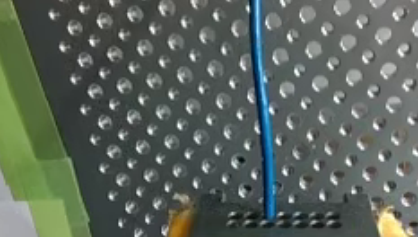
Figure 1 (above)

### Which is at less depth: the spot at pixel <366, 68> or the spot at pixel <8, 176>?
spot at pixel <366, 68>

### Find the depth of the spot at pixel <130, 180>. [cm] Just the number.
36.4

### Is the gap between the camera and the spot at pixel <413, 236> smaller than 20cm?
No

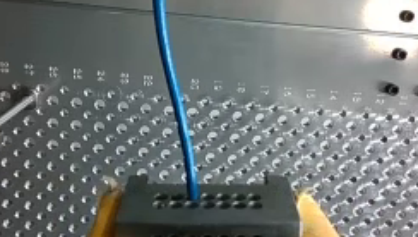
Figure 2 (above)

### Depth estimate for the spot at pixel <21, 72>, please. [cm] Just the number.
43.5

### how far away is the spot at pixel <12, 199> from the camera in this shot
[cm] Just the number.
46.5

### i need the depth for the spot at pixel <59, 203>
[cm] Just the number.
46.7

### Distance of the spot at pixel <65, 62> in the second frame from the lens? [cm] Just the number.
43.3

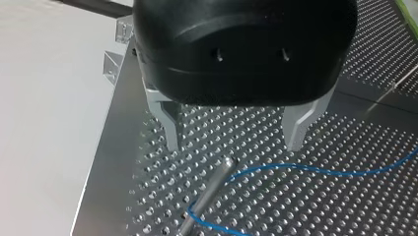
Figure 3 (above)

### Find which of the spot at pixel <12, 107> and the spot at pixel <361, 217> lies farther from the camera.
spot at pixel <361, 217>

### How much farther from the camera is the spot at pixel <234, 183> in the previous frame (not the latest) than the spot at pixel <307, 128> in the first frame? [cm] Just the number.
14.5

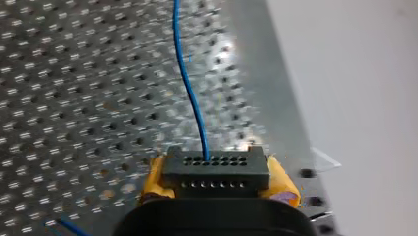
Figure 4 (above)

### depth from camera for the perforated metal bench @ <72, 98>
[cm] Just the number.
27.8

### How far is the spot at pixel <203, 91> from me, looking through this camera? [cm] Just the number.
30.3

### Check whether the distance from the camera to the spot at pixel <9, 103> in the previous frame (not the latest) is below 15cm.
No

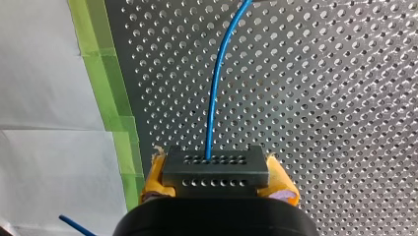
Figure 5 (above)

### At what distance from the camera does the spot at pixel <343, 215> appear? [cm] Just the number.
49.8

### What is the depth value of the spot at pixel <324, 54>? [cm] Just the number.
38.5

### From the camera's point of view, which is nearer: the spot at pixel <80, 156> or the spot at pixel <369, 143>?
spot at pixel <369, 143>

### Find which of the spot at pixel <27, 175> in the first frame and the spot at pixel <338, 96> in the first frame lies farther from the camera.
spot at pixel <27, 175> in the first frame

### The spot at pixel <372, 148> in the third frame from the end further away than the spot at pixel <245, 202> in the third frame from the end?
Yes

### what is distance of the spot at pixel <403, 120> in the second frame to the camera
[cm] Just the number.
45.4

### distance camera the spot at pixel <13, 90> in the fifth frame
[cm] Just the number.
46.2

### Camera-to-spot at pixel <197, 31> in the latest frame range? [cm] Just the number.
38.8

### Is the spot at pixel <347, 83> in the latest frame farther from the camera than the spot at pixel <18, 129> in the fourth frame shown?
Yes

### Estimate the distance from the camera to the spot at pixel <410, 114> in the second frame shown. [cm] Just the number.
45.3

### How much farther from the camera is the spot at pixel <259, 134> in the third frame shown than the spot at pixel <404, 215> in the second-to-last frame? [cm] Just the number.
11.1

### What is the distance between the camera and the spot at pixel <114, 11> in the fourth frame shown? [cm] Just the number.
29.4

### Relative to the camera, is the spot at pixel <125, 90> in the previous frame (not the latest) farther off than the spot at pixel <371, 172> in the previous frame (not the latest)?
No

